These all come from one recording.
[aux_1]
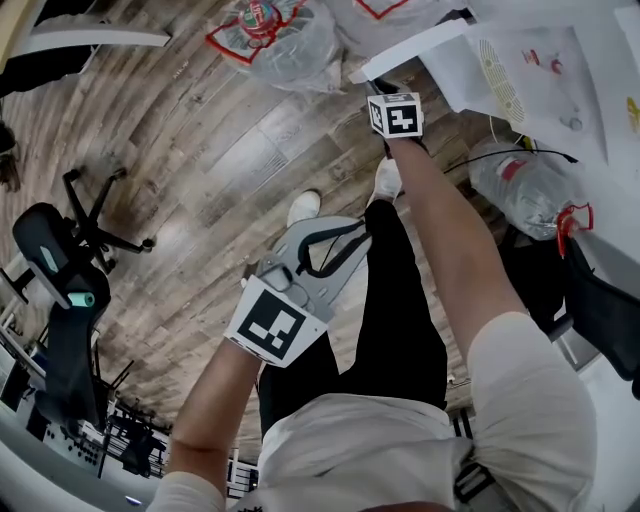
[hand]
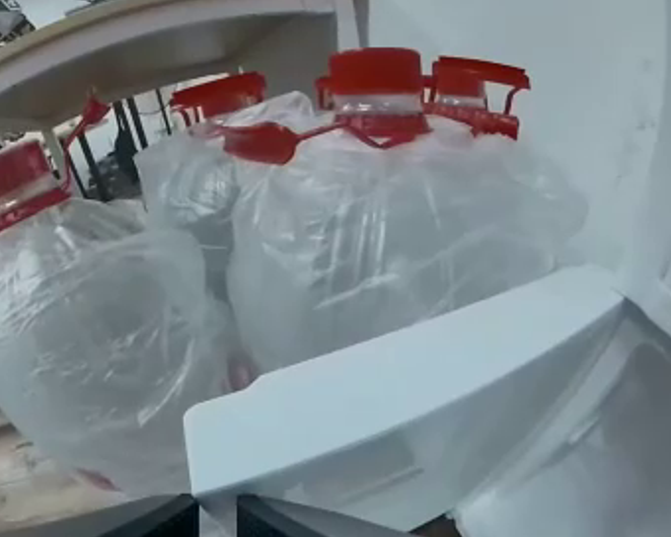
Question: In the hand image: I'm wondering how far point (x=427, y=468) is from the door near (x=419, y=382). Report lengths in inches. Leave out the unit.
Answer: 1.8

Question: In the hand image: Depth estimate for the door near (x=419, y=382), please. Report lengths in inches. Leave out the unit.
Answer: 4.6

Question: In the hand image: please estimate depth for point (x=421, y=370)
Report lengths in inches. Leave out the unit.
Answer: 4.8

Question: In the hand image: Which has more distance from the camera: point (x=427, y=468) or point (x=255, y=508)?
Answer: point (x=427, y=468)

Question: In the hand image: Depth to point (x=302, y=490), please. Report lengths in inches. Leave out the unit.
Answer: 3.6

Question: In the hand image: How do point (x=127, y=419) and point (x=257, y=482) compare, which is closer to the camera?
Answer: point (x=257, y=482)

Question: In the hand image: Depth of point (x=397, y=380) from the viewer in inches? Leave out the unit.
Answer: 4.6

